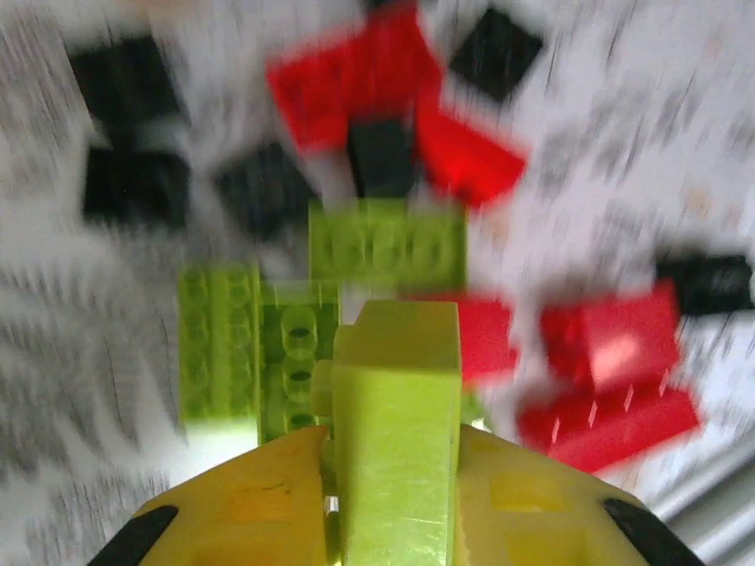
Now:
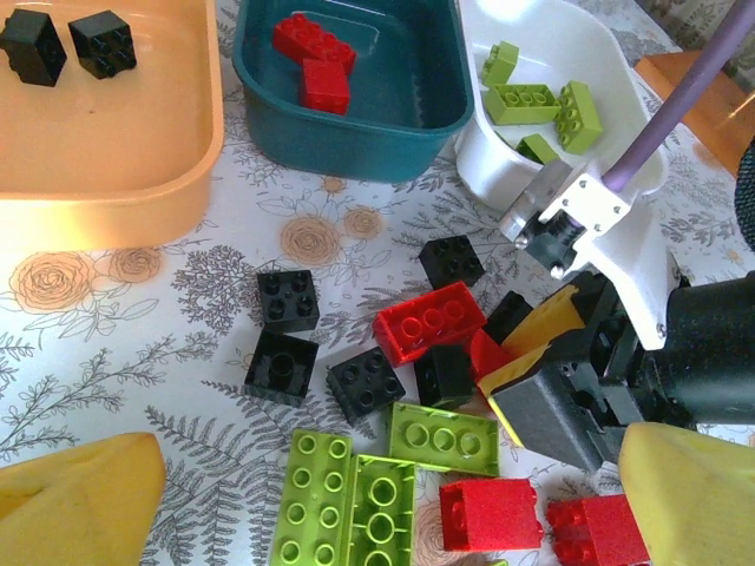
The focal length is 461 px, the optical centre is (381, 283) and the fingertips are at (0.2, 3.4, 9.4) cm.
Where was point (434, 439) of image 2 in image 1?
[373, 250]
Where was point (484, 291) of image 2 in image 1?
[452, 13]
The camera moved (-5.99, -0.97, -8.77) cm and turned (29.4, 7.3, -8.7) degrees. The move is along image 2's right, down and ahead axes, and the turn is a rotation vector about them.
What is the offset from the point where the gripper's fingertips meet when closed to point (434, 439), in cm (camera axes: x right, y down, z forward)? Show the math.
Match in image 1: (373, 250)
Lens distortion: small
Without the rotation = (373, 250) rotated by (-29.4, -7.3, 8.7) degrees = (295, 495)
Shift in x = 295 - 434 = -139 px
Pixels from centre = 295 - 381 = -86 px
Depth = (focal length · move right - pixels from centre · move ahead) / shift = (461 · (-5.99) - (-86) · (-8.77)) / (-139) = (-2761.39 - 754.22) / (-139) = -3515.61 / (-139) = 25.3 cm
Right of the camera = (x - centre x) · depth / focal length = (434 - 381) · 25.3 / 461 = 2.9 cm
Down from the camera = (y - centre y) · depth / focal length = (439 - 283) · 25.3 / 461 = 8.6 cm
From the fingertips = (right, down, depth) - fingertips = (2.9, 8.6, 25.3) - (0.2, 3.4, 9.4) = (2.7, 5.2, 15.9) cm
Between the fingers? no
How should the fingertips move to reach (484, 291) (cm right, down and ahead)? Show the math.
Match in image 1: (452, 13)
Lens distortion: small
Without the rotation = (452, 13) rotated by (-29.4, -7.3, 8.7) degrees = (404, 284)
Shift in x = 404 - 484 = -80 px
Pixels from centre = 404 - 381 = 23 px
Depth = (focal length · move right - pixels from centre · move ahead) / shift = (461 · (-5.99) - 23 · (-8.77)) / (-80) = (-2761.39 - (-201.71)) / (-80) = -2559.68 / (-80) = 32.0 cm
Right of the camera = (x - centre x) · depth / focal length = (484 - 381) · 32.0 / 461 = 7.1 cm
Down from the camera = (y - centre y) · depth / focal length = (291 - 283) · 32.0 / 461 = 0.6 cm
From the fingertips = (right, down, depth) - fingertips = (7.1, 0.6, 32.0) - (0.2, 3.4, 9.4) = (6.9, -2.8, 22.6) cm
Between the fingers? no
